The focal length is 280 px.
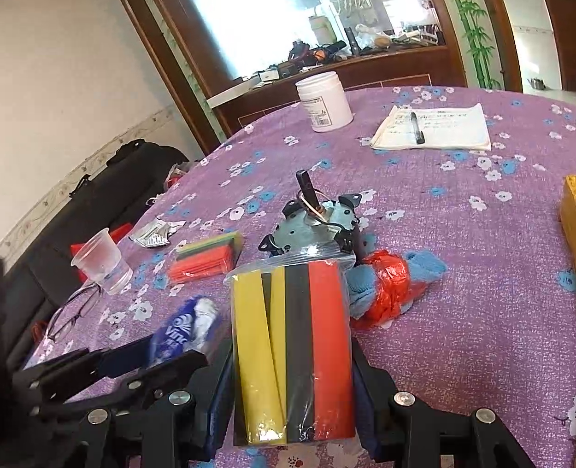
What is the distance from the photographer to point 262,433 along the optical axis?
0.271ft

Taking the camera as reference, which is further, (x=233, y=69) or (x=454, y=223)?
(x=233, y=69)

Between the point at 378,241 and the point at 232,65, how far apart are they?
5.529ft

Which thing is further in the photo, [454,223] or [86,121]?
[86,121]

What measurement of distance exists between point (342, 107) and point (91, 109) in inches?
60.65

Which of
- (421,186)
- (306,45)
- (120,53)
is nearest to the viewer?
(421,186)

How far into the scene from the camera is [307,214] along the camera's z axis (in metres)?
0.19

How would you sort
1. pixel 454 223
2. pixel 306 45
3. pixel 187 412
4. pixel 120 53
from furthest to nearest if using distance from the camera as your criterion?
pixel 120 53 → pixel 306 45 → pixel 454 223 → pixel 187 412

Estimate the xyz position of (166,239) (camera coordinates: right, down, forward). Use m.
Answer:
(-0.179, 0.005, 0.391)

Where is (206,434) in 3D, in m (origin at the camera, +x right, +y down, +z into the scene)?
(-0.023, 0.054, 0.061)

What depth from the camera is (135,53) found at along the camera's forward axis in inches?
55.36

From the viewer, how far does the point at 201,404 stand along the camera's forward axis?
0.07 meters

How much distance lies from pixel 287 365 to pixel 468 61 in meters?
1.37

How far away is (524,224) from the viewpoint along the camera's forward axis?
6.95 inches

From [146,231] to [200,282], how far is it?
0.629 feet

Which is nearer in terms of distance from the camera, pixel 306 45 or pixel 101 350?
pixel 101 350

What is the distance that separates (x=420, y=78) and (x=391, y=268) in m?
1.12

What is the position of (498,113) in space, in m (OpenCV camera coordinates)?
(0.365, -0.227, 0.363)

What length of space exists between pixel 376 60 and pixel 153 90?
1427 mm

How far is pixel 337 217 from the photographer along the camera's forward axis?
0.18 meters

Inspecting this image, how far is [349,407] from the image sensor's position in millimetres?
86

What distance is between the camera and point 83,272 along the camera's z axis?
32.5 cm

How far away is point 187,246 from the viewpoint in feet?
1.07
